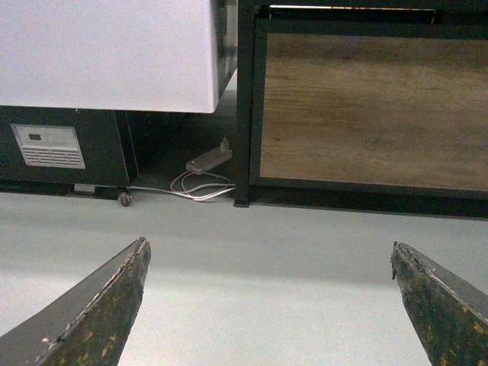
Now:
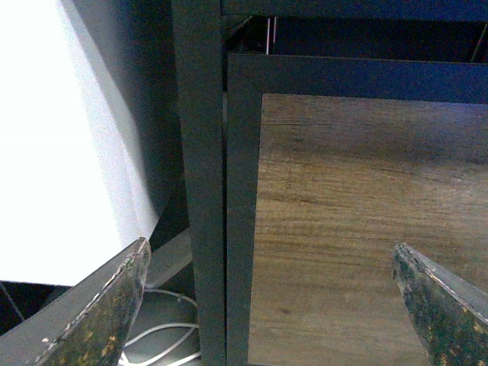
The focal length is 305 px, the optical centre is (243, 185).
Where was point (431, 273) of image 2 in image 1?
on the gripper
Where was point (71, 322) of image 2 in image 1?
on the gripper
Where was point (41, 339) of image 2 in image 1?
on the gripper
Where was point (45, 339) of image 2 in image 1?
on the gripper
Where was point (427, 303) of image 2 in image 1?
on the gripper
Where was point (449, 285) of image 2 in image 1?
on the gripper
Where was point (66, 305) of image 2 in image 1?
on the gripper
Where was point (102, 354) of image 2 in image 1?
on the gripper
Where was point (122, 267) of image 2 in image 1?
on the gripper
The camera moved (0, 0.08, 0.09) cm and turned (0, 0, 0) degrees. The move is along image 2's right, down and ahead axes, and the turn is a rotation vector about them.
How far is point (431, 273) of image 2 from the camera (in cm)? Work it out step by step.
In image 1: it moves with the camera, so can't triangulate
Depth ≈ 8.0 cm
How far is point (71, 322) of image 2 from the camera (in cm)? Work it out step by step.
In image 1: it moves with the camera, so can't triangulate
Depth ≈ 6.3 cm
